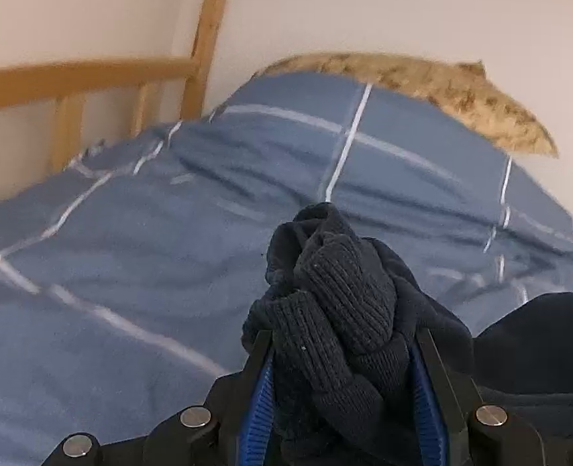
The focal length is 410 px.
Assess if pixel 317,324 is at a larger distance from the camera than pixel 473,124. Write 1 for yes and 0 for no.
0
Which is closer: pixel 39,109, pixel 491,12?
pixel 39,109
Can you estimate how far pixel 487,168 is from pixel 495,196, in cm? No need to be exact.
6
